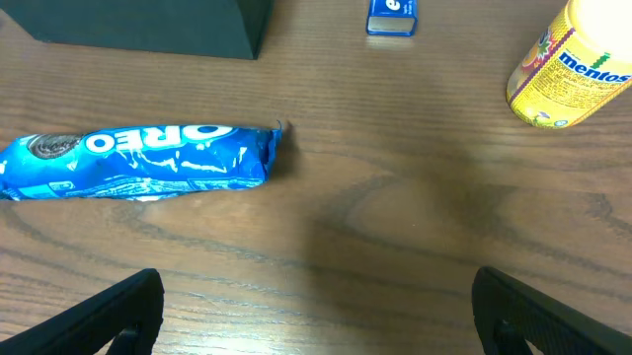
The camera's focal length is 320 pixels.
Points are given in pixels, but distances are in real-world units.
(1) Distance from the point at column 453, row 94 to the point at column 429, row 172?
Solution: About 2.7 inches
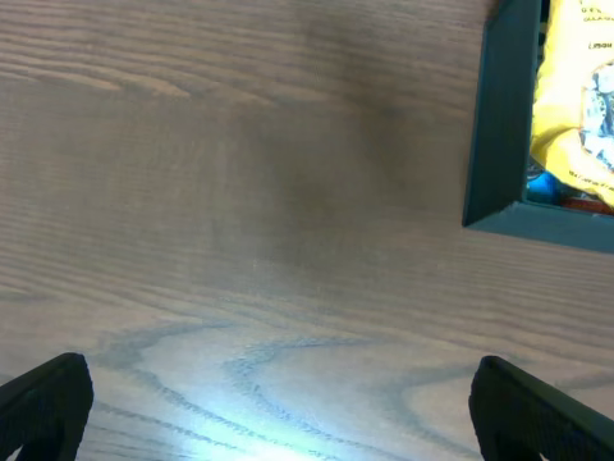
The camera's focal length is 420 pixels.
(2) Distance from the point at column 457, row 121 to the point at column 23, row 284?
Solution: About 14.6 inches
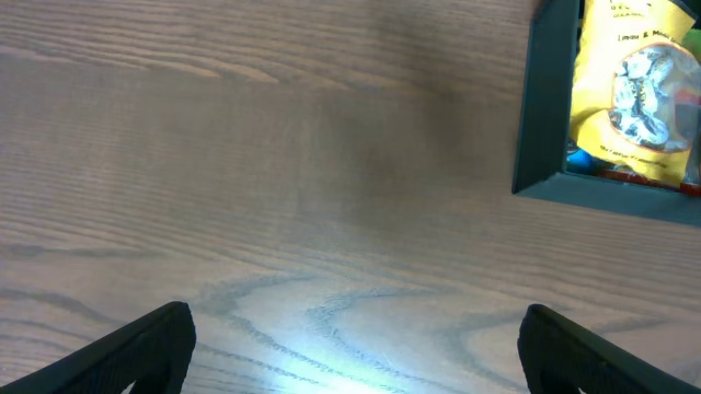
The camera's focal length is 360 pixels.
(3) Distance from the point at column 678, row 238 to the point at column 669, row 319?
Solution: About 2.8 inches
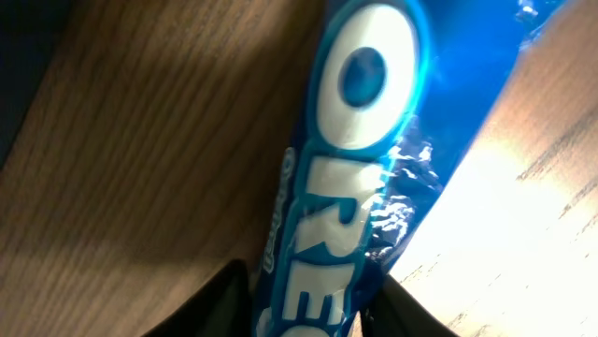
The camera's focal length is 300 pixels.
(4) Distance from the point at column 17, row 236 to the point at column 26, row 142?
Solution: About 1.5 inches
